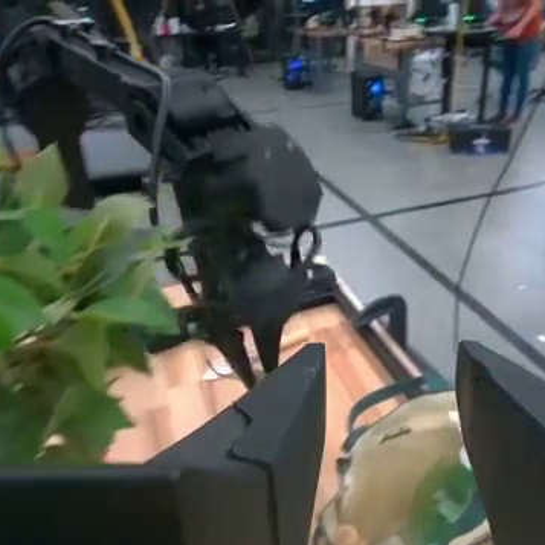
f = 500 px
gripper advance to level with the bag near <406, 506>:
10in
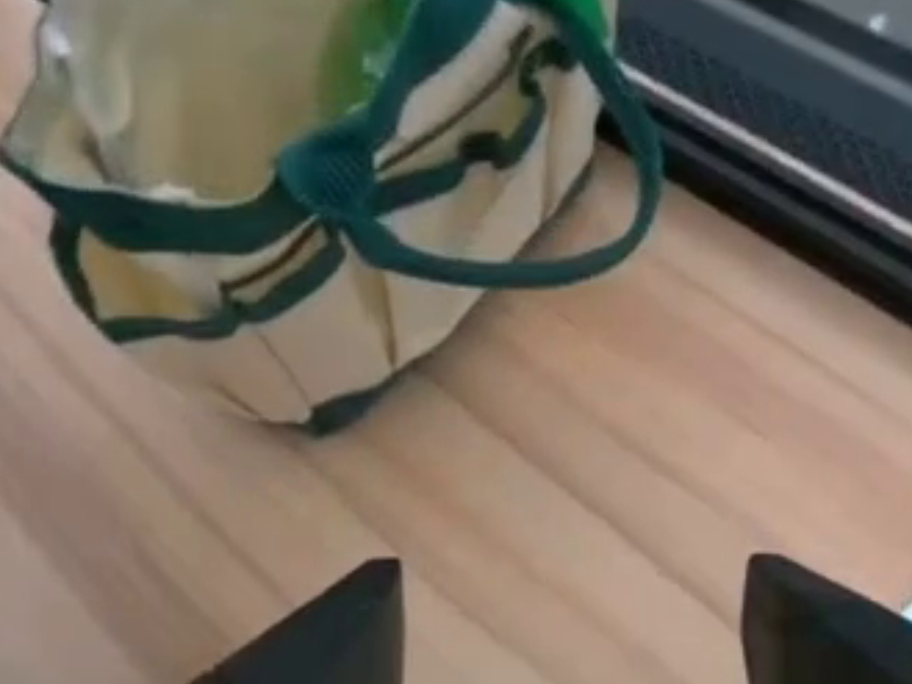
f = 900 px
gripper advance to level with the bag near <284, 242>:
5in
